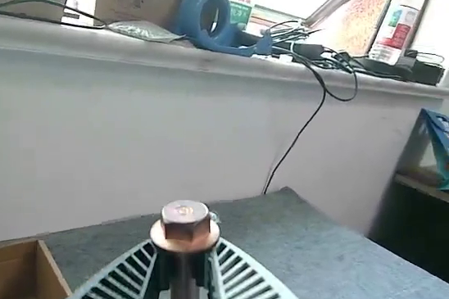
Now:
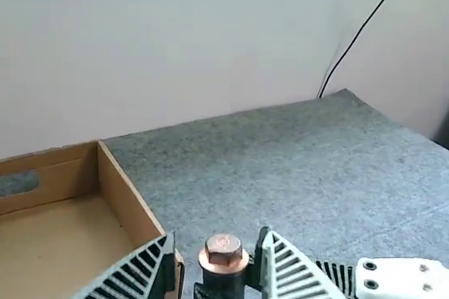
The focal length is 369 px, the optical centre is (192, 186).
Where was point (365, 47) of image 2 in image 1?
[301, 151]
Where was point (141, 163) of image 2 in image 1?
[83, 259]
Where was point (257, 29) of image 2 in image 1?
[203, 135]
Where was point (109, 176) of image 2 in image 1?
[46, 277]
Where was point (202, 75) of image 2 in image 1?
[152, 173]
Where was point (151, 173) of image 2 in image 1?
[93, 271]
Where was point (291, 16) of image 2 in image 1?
[233, 124]
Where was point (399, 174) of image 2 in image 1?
[339, 272]
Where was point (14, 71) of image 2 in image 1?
out of view
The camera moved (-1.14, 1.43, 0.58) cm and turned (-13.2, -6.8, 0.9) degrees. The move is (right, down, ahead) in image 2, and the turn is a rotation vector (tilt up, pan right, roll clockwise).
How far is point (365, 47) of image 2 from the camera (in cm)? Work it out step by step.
Match in image 1: (301, 151)
Lens distortion: small
With the camera's turn undone = (301, 151) rotated by (13.2, 6.8, -0.9) degrees = (357, 56)
Disparity in y = 56 - 47 = 9 px, too small to triangulate
Depth by eye ≈ 69.6 cm
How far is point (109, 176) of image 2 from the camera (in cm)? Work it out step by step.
Match in image 1: (46, 277)
Lens distortion: small
With the camera's turn undone = (46, 277) rotated by (13.2, 6.8, -0.9) degrees = (99, 190)
Disparity in y = 190 - 176 = 14 px
Pixels from centre = 190 - 186 = 4 px
Depth = (focal length · move down - pixels from centre · move ahead) / disparity = (369 · 1.43 - 4 · 0.58) / 14 = (527.67 - 2.32) / 14 = 525.35 / 14 = 37.5 cm
